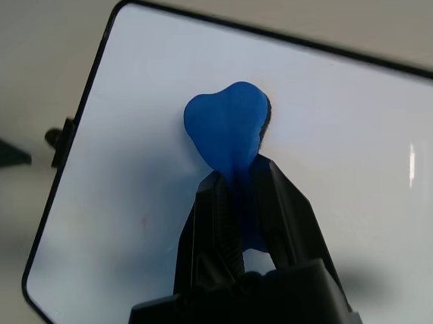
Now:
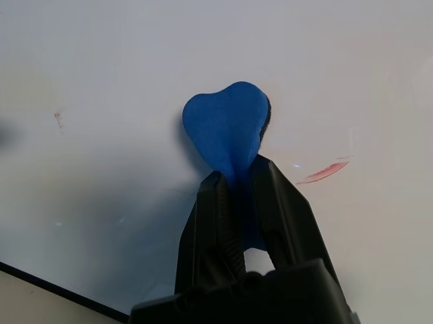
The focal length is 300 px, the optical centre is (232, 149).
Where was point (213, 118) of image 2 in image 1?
moved
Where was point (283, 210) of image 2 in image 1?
on the gripper
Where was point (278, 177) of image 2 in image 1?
on the gripper
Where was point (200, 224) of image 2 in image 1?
on the gripper
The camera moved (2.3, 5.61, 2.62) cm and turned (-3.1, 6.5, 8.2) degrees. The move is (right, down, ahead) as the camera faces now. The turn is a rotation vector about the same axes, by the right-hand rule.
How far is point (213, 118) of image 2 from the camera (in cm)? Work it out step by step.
Same point in image 1: it moved, so can't triangulate
Depth ≈ 13.4 cm
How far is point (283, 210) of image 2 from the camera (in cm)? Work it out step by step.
Same point in image 1: it moves with the camera, so can't triangulate
Depth ≈ 8.9 cm
